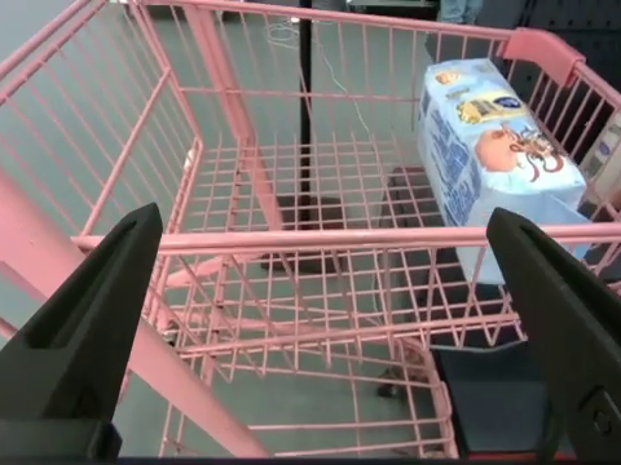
**Question:** Say the depth of pixel (5,189). In centimetres, please.
**Answer:** 16.9cm

**Question:** When you look at this photo, can you tell me which of the two, pixel (547,61) or pixel (445,358), is positioned farther away from the camera that took it?
**Answer:** pixel (445,358)

**Question:** Estimate the distance between the camera and pixel (315,72). In centimetres, please.
**Answer:** 185.6cm

**Question:** Determine whether pixel (540,26) is positioned farther from the camera than pixel (470,221).
**Answer:** yes

**Question:** Quick check: how far is pixel (470,221) from pixel (353,238), in centimetres?
**Answer:** 16.8cm

**Question:** i need the depth for pixel (353,238)
In centimetres, please.
**Answer:** 21.7cm

**Question:** Length of the straight line joining pixel (315,72) and pixel (540,26), in centimetres?
**Answer:** 138.0cm

**Question:** How far from pixel (547,61) is pixel (5,189), in centimetres?
**Answer:** 48.5cm

